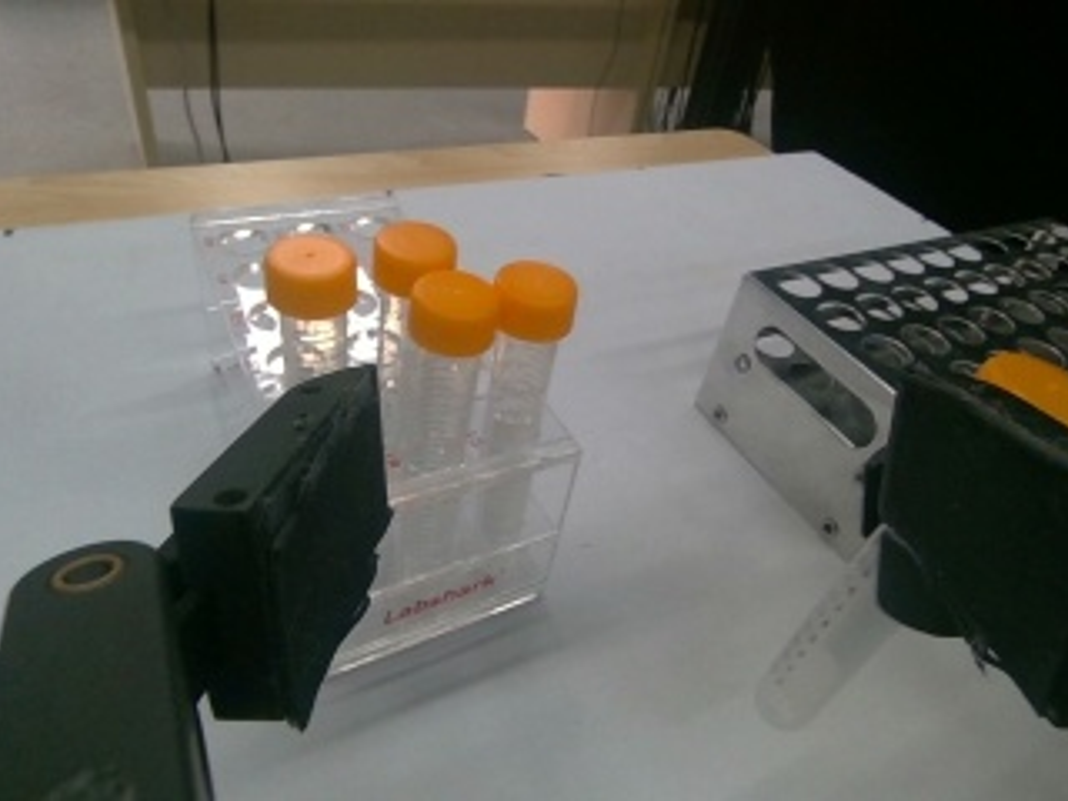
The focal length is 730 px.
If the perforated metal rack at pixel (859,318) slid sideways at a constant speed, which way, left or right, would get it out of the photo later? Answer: left
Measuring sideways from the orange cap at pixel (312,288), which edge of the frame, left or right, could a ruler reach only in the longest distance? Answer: right
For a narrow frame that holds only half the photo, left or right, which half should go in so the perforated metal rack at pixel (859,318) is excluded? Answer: left
